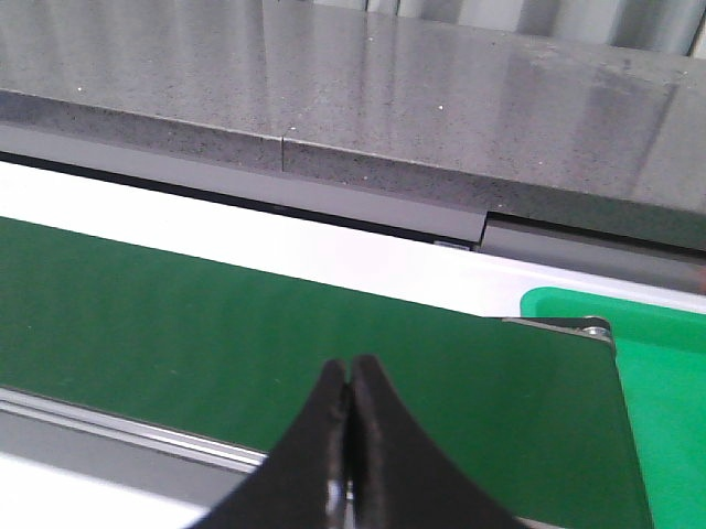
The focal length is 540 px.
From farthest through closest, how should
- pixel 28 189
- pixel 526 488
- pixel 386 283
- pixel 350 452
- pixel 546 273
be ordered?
pixel 28 189, pixel 546 273, pixel 386 283, pixel 526 488, pixel 350 452

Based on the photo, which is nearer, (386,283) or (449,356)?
(449,356)

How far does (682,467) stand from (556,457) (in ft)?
0.485

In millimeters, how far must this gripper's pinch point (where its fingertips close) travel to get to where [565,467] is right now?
232

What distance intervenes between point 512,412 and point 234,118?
1.330 ft

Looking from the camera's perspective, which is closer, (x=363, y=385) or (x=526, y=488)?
(x=363, y=385)

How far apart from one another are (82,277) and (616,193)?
1.528ft

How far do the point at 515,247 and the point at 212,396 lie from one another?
37.5 cm

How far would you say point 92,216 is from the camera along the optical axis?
56.7 cm

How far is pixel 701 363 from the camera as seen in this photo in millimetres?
470

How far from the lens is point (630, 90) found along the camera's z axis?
0.778 metres

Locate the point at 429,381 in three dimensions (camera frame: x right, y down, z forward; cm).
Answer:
(5.0, 8.2, 34.1)

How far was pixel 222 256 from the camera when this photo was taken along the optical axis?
0.535 meters

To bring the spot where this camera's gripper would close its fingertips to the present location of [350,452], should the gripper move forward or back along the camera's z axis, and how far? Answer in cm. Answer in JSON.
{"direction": "back", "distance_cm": 2.0}

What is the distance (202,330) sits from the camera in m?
0.360

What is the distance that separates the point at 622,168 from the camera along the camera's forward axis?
0.563 m

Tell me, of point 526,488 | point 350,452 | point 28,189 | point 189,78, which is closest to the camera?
point 350,452

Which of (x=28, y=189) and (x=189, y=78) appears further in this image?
(x=189, y=78)

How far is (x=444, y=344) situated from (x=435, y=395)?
0.146ft

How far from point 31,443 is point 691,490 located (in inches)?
17.16

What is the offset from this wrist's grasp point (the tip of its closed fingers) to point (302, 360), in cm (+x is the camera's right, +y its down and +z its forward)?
(-3.3, 3.8, 23.0)

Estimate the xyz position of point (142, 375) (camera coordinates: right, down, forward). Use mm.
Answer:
(-124, 74, 327)

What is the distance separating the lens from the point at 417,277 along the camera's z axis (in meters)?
0.535

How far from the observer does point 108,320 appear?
14.23 inches

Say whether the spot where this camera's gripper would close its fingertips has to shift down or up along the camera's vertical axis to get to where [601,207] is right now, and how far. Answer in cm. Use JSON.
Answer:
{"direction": "up", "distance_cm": 7.4}

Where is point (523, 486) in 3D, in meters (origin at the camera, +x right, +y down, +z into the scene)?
(0.092, 0.124, 0.288)

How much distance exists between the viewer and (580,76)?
0.809 m
